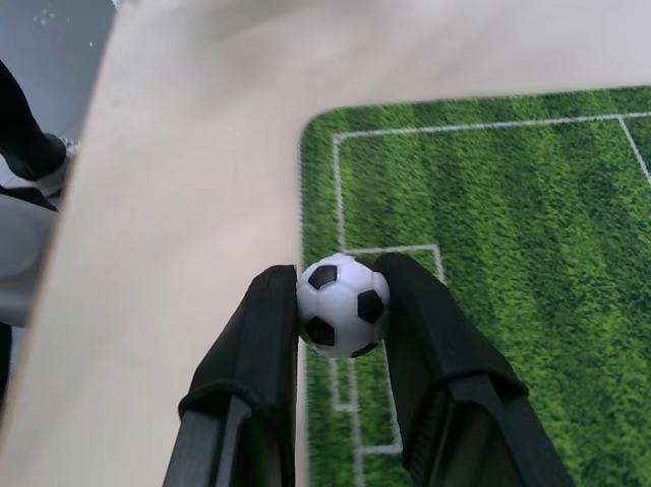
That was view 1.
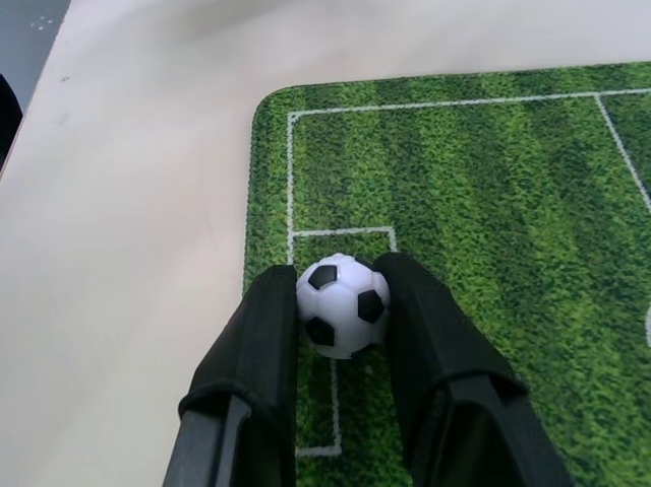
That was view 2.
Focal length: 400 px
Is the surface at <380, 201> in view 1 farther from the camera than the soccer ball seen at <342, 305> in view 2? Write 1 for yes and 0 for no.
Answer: 1
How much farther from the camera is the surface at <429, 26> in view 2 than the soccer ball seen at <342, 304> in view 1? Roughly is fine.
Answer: 3 inches
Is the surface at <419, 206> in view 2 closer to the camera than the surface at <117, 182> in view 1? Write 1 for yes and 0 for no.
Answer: 1
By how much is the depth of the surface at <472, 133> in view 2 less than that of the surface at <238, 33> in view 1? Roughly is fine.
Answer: 2 inches
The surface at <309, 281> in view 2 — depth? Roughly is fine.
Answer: 3 inches
